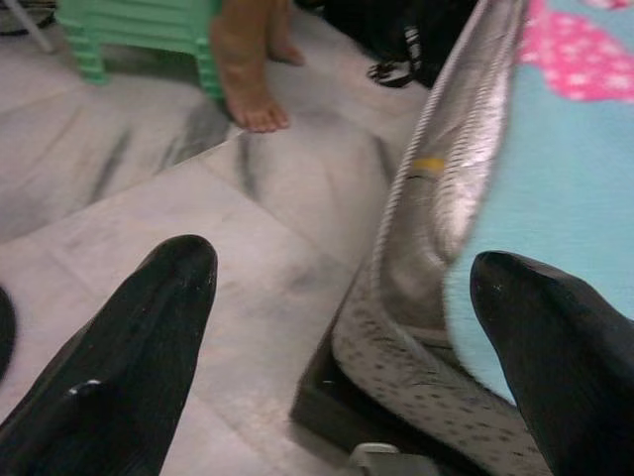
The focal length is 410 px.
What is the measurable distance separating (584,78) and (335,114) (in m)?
0.633

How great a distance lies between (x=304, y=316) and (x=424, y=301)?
0.449 meters

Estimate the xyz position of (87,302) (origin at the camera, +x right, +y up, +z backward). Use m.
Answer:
(-0.368, -0.102, -0.632)

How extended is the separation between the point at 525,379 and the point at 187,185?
30.33 inches

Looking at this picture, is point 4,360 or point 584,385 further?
point 4,360

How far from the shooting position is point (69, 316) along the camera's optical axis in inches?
24.28

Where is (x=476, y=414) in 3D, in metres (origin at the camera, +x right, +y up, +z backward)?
(0.102, -0.115, -0.262)

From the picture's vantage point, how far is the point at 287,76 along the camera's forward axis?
952mm

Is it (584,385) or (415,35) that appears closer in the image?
(584,385)

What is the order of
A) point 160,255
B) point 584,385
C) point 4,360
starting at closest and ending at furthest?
point 584,385
point 160,255
point 4,360

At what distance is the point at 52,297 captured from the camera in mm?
632

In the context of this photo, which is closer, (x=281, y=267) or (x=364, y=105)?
(x=281, y=267)

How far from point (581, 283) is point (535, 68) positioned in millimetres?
286

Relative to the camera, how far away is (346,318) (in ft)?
1.007

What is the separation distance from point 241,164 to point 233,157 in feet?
0.080

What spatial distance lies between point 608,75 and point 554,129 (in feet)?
0.345

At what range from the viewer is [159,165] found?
79.6cm

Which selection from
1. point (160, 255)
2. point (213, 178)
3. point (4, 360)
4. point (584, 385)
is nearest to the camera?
point (584, 385)

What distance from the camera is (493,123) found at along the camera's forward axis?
27.3cm

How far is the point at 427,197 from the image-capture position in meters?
0.241

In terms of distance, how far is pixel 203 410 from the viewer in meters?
0.566

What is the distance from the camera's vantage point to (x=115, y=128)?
2.728ft

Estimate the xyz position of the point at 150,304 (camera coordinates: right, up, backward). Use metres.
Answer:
(-0.028, -0.011, -0.067)
